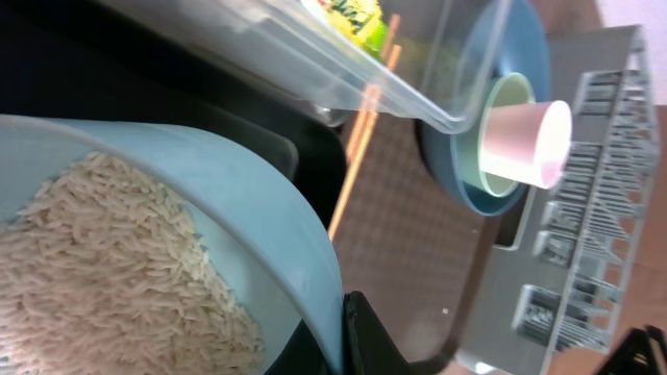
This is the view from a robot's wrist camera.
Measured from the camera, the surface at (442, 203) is 36.1 centimetres away.
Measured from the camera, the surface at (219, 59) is 17.9 centimetres away.
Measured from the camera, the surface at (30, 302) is 11.5 centimetres away.
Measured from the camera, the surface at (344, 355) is 7.0 centimetres away.
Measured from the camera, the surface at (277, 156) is 21.9 centimetres away.
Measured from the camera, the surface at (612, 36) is 42.5 centimetres away.
